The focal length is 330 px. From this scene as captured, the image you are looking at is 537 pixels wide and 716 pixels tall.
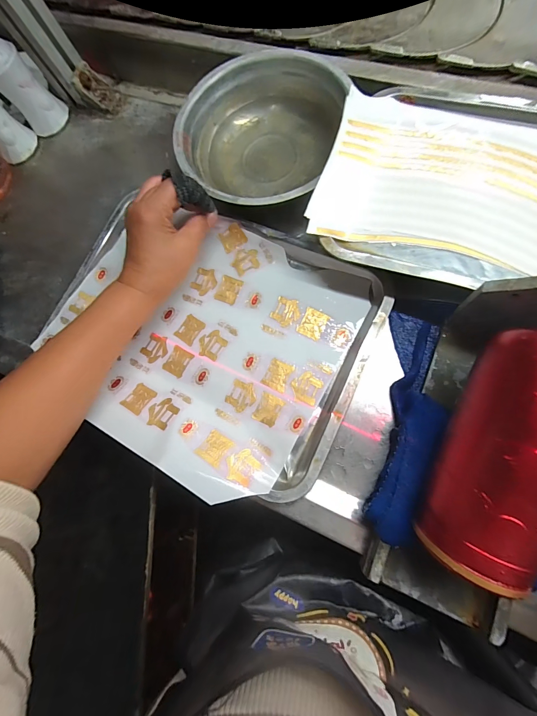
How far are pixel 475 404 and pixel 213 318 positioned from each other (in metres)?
0.265

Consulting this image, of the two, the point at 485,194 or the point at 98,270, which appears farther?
the point at 98,270

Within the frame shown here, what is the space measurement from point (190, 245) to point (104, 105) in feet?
1.056

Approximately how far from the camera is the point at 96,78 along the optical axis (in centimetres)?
46.3

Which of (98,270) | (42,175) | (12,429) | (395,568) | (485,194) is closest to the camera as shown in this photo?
(12,429)

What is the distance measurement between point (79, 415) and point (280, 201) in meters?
0.286

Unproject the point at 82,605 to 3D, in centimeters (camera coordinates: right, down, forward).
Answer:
(-28.0, 37.2, 49.7)

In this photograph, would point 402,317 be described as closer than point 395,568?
No

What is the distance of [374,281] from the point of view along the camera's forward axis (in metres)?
0.340

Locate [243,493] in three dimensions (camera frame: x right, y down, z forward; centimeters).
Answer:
(-2.4, 12.6, 30.5)

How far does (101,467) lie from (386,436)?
458 mm

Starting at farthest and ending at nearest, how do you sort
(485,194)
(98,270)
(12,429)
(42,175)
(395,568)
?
(42,175), (98,270), (485,194), (395,568), (12,429)

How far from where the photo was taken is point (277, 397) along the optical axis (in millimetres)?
343

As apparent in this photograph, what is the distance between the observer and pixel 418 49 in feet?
1.239

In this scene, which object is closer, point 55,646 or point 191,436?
point 191,436

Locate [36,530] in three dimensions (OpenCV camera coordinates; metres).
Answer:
(-0.182, 0.136, 0.259)

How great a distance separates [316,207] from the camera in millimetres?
315

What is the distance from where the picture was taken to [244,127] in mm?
416

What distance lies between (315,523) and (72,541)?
1.433 ft

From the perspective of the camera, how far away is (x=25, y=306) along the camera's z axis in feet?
1.388

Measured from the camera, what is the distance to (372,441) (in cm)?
32.0

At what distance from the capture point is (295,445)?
32.1 centimetres

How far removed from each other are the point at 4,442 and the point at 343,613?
1.032 ft
